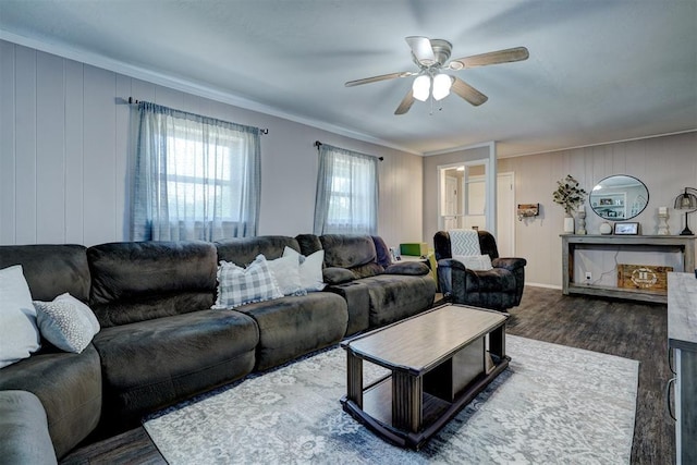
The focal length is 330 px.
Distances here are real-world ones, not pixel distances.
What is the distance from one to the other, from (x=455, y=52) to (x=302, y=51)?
1149mm

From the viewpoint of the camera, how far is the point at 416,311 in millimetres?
3877

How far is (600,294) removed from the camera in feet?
16.3

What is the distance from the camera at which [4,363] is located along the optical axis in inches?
58.4

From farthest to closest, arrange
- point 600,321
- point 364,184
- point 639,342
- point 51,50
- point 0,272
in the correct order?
1. point 364,184
2. point 600,321
3. point 639,342
4. point 51,50
5. point 0,272

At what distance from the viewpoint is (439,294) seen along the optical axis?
481 cm

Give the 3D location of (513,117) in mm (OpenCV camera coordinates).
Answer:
(1976, -1382, 3988)

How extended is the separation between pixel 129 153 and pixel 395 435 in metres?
2.86

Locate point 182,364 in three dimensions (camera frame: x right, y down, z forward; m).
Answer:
(-0.97, 0.77, 1.95)

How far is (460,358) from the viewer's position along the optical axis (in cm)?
204

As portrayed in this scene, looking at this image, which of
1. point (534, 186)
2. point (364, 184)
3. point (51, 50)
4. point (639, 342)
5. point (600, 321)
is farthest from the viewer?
point (534, 186)

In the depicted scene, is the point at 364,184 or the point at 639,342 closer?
the point at 639,342

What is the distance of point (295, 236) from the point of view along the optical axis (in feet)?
12.7

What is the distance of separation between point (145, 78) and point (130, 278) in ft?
5.60

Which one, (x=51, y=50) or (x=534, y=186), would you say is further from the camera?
(x=534, y=186)

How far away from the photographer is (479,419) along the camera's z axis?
1.85 m

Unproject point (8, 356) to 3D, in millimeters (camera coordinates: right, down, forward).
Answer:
(-1532, 559, 1499)

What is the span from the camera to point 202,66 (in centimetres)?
273

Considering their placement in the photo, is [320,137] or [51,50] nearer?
[51,50]

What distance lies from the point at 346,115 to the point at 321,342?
2.63 meters

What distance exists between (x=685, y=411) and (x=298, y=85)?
321 cm

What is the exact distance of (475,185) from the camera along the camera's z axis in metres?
6.06

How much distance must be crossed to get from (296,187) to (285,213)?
0.35 m
